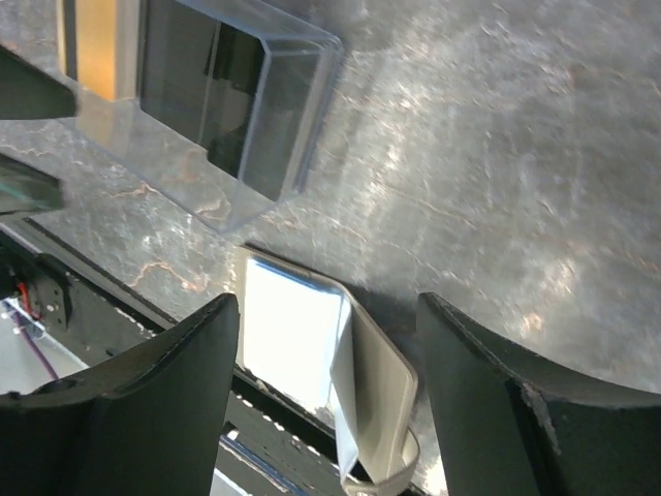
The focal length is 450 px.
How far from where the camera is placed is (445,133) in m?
0.207

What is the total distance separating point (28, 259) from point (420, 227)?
0.429 metres

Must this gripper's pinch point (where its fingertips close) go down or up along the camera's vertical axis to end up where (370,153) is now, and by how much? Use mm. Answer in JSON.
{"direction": "up", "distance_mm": 67}

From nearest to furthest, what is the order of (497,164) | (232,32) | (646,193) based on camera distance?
(646,193), (497,164), (232,32)

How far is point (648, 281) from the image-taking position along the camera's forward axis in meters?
0.188

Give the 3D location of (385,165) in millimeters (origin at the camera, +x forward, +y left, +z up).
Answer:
(229, -28, 42)

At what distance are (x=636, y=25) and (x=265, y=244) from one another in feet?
0.713

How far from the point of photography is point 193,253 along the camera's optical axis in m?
0.335

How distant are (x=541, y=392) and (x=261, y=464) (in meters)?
0.376

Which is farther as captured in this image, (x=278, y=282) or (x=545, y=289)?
(x=278, y=282)

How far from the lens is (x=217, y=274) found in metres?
0.330

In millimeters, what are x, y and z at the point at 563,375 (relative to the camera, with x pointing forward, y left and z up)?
(80, -42, -23)

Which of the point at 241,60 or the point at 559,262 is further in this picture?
the point at 241,60

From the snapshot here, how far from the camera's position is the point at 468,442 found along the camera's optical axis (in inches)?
3.61

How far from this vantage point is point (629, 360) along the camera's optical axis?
8.02 inches

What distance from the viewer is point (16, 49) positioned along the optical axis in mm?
350

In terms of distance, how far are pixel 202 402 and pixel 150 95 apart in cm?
24.4

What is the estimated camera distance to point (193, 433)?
0.096 meters

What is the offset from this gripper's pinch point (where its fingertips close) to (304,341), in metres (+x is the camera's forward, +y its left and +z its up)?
(0.153, 0.017, -0.046)

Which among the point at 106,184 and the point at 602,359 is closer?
the point at 602,359

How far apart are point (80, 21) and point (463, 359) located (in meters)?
0.300

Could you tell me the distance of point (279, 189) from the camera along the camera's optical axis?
26.2cm

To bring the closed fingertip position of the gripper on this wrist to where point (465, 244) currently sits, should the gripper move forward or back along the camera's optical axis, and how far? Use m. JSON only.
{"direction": "forward", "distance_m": 0.074}

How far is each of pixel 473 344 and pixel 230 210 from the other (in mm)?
225

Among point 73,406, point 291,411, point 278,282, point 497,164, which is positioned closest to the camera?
point 73,406

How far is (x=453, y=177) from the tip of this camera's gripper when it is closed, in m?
0.102

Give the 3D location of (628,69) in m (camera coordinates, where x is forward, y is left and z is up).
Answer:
(0.165, -0.111, 0.066)
